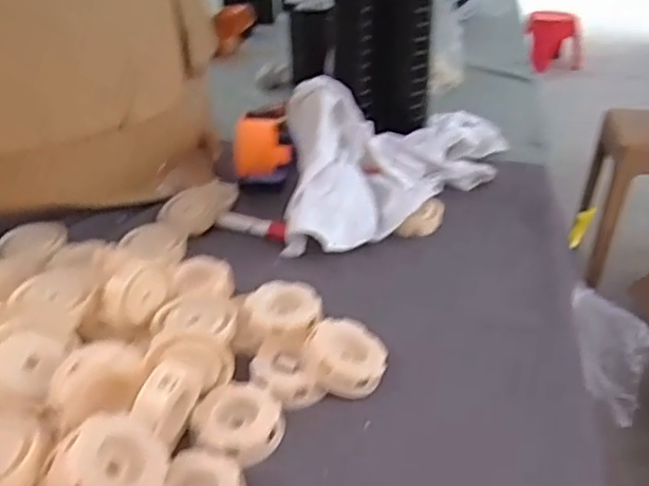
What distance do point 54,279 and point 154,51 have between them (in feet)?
0.928

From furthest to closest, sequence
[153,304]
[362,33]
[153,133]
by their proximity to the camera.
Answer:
1. [362,33]
2. [153,133]
3. [153,304]

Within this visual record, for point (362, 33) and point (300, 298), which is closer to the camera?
point (300, 298)

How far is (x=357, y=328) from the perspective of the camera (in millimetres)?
542

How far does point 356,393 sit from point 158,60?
1.418ft

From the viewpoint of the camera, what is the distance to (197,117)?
0.800m

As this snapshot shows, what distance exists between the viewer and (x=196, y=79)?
30.80 inches

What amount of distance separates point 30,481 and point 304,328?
0.775ft

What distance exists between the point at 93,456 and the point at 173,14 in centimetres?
49.1

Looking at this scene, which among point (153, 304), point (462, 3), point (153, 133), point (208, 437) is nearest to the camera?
point (208, 437)

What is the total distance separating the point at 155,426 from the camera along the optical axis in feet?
1.411

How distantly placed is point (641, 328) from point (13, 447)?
0.648m

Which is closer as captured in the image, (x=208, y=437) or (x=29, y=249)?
(x=208, y=437)

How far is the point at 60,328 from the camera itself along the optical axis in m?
0.514

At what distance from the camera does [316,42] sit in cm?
112.4

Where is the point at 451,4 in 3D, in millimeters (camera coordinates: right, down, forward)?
(212, -396, 1077)

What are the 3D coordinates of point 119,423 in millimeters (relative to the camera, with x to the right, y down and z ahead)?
(-130, 115, 413)

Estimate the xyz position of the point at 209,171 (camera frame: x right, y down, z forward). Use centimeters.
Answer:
(-14.5, -9.0, 82.0)

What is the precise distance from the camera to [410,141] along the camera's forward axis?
852mm

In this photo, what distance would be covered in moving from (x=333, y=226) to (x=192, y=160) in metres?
0.229

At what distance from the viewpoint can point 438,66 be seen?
45.42 inches

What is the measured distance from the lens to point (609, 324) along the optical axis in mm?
753

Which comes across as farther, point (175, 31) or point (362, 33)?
point (362, 33)
